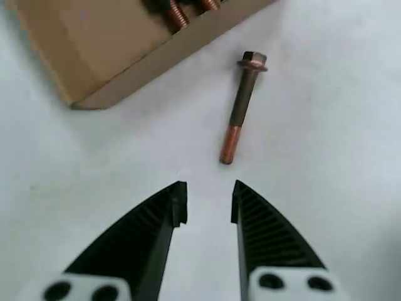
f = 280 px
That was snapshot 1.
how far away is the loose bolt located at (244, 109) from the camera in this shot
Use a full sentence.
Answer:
The image puts the loose bolt located at (244, 109) at a depth of 188 mm.
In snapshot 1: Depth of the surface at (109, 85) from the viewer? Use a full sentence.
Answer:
The depth of the surface at (109, 85) is 158 mm.
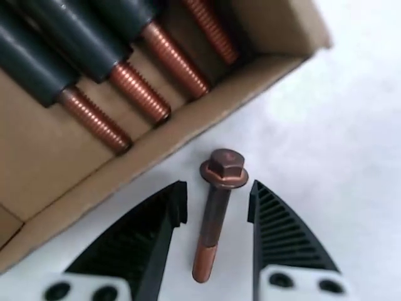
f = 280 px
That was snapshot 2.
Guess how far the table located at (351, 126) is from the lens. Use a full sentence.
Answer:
The depth of the table located at (351, 126) is 121 mm.
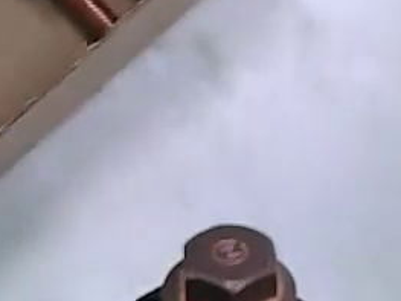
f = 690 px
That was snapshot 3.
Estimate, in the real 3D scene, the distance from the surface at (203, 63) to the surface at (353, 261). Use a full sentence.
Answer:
The distance separating the surface at (203, 63) and the surface at (353, 261) is roughly 85 mm.
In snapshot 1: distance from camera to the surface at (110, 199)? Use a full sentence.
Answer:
The surface at (110, 199) sits 218 mm from the camera.
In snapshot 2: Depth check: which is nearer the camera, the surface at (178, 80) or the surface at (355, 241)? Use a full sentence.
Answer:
The nearer to the camera, of the surface at (178, 80) and the surface at (355, 241), is the surface at (178, 80).
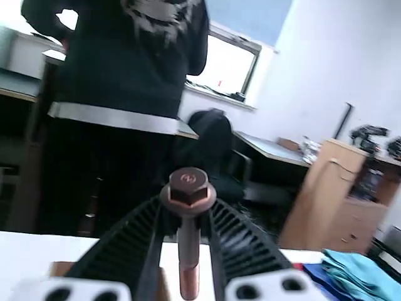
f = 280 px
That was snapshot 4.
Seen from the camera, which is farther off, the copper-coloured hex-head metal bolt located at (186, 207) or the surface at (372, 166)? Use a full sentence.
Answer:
Depth comparison of the copper-coloured hex-head metal bolt located at (186, 207) and the surface at (372, 166): the farther is the surface at (372, 166).
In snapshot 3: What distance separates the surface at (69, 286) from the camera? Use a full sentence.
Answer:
The camera's distance to the surface at (69, 286) comes out to 252 mm.
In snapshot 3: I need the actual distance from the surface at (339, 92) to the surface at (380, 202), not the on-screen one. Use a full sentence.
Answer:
The vector from the surface at (339, 92) to the surface at (380, 202) has a length of 40 mm.
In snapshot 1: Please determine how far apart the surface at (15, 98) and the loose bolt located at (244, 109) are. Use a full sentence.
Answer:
From the surface at (15, 98) to the loose bolt located at (244, 109) it is 170 mm.
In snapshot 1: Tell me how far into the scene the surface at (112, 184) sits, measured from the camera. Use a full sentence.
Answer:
The depth at the surface at (112, 184) is 216 mm.
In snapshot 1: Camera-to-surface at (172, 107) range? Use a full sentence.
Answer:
The camera is separated from the surface at (172, 107) by 203 mm.
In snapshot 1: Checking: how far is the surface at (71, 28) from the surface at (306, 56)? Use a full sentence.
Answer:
Going straight from the surface at (71, 28) to the surface at (306, 56) covers 161 mm.
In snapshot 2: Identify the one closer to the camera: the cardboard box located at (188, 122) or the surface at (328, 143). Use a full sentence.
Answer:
Measured from the camera, the closer of the cardboard box located at (188, 122) and the surface at (328, 143) is the cardboard box located at (188, 122).
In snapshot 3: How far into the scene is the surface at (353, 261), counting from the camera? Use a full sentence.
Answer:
The depth at the surface at (353, 261) is 235 mm.
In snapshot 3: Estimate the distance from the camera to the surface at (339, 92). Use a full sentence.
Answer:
The surface at (339, 92) is at a depth of 227 mm.
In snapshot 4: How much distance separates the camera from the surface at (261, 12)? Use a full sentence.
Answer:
In camera coordinates, the surface at (261, 12) has a depth of 2052 mm.
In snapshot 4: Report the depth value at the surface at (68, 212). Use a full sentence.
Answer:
In camera coordinates, the surface at (68, 212) has a depth of 919 mm.
